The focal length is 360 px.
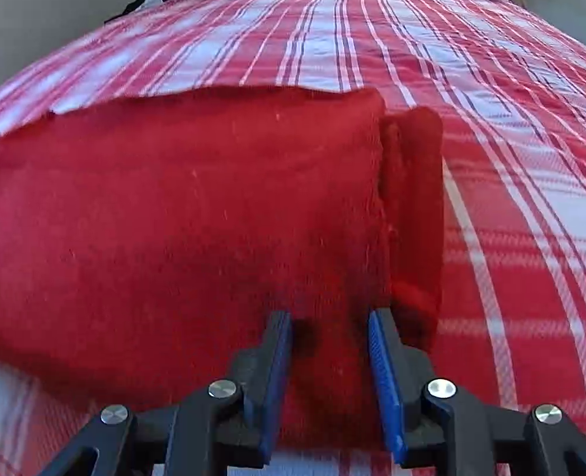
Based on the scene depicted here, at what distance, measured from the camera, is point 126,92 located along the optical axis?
1.199 ft

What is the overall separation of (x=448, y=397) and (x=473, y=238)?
0.12 meters

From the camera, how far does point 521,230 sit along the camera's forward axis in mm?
164

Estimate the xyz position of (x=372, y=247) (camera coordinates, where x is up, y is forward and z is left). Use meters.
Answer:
(-0.003, 0.129, -0.028)

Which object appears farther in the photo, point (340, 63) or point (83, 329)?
point (340, 63)

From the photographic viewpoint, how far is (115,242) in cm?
16.0

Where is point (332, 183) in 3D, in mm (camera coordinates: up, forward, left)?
(24, 158, -17)

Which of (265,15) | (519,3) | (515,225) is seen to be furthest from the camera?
(519,3)

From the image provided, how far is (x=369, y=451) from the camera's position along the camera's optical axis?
10.2 centimetres

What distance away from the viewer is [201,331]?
128mm

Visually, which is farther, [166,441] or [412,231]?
[412,231]

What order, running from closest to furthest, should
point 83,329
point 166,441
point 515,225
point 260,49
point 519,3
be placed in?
point 166,441
point 83,329
point 515,225
point 260,49
point 519,3

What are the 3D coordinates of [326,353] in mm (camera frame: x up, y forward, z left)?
(-38, 115, -10)

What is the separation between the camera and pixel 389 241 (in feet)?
0.44

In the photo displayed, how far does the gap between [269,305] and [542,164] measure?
214 mm

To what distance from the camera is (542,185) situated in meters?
0.19

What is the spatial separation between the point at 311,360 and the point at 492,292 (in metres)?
0.09

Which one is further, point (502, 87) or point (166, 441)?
point (502, 87)

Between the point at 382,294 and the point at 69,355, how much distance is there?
125mm

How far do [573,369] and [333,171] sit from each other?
140 millimetres

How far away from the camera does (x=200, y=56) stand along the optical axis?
438 millimetres

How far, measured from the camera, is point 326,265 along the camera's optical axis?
0.13m

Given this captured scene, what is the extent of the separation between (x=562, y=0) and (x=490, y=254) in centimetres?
181.8
